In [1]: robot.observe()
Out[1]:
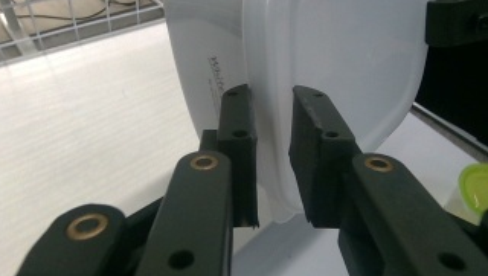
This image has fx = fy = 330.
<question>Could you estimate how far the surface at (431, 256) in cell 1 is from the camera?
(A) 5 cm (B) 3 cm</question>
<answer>A</answer>
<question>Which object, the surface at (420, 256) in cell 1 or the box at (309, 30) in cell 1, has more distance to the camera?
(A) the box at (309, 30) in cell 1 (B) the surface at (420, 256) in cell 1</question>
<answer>A</answer>
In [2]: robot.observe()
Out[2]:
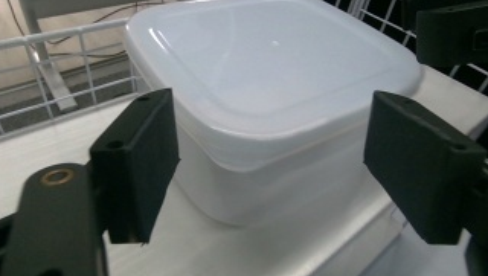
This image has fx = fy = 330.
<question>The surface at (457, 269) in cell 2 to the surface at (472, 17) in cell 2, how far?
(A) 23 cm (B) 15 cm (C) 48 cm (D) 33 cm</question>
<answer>D</answer>
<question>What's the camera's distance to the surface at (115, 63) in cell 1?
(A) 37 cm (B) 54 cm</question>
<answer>B</answer>
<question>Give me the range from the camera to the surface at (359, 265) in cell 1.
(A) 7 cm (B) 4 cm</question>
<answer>A</answer>
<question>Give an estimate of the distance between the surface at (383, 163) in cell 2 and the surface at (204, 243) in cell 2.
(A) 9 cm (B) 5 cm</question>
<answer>A</answer>
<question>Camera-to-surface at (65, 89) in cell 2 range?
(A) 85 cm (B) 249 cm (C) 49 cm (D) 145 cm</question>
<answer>D</answer>
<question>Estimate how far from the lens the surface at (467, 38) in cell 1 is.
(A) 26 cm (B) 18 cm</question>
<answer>B</answer>
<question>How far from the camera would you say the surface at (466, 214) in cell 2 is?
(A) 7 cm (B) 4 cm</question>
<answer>A</answer>
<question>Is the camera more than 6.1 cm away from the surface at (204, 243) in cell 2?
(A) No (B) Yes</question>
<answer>B</answer>
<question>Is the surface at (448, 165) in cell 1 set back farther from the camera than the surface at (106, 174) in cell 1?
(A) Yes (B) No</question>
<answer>A</answer>
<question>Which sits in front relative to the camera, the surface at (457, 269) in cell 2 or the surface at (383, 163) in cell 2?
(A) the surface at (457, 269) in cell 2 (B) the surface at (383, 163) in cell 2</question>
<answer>B</answer>
